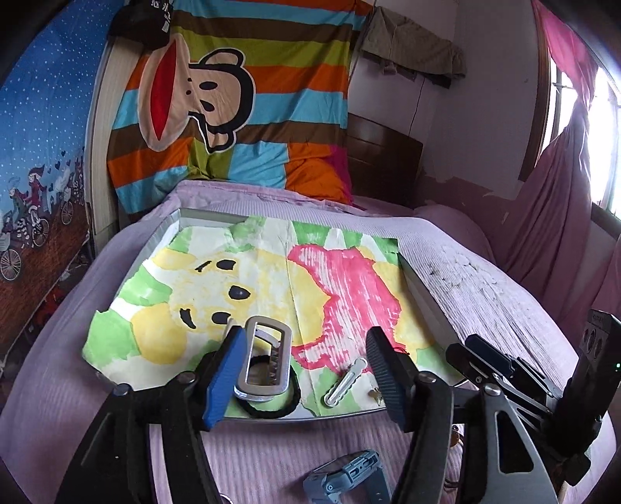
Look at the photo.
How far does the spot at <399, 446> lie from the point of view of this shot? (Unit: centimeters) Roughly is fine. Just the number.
15
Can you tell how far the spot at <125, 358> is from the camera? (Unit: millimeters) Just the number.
127
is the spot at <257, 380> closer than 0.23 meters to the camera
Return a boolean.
True
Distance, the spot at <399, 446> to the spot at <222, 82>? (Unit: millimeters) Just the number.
1498
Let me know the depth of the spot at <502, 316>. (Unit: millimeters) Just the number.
303
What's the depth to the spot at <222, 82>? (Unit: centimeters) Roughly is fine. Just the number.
93
